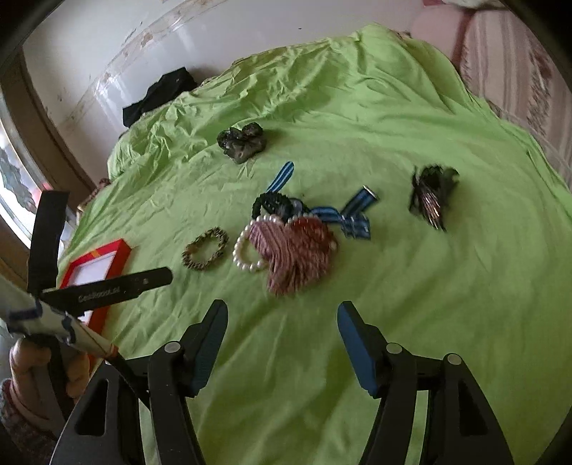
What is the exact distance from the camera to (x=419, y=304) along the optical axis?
146mm

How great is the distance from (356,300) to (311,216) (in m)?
0.102

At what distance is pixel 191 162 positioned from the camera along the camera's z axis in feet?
1.567

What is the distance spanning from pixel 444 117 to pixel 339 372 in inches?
15.32

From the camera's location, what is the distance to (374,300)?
0.537ft

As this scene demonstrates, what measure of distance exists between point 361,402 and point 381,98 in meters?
0.426

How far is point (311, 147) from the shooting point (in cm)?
35.2

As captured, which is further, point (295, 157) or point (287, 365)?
point (295, 157)

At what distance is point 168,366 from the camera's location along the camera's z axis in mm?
61

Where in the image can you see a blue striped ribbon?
(352,215)

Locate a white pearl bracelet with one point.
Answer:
(247, 257)

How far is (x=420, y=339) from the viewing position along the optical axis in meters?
0.129

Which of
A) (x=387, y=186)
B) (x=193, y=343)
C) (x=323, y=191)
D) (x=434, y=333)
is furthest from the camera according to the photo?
(x=323, y=191)

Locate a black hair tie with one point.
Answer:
(272, 202)

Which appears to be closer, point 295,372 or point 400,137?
point 295,372

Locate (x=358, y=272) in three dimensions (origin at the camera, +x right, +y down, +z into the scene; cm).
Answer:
(6.8, 2.4, 18.6)

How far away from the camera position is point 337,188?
0.875ft

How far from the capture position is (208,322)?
9.2 cm

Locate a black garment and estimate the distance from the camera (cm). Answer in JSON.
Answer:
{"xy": [157, 95], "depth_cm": 55.0}

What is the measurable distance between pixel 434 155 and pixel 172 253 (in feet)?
1.326

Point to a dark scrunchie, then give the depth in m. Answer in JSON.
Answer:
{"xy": [243, 142], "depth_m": 0.382}

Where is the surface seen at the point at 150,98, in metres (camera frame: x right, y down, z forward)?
(-0.480, -0.537, 0.551)

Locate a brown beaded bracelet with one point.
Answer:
(204, 249)
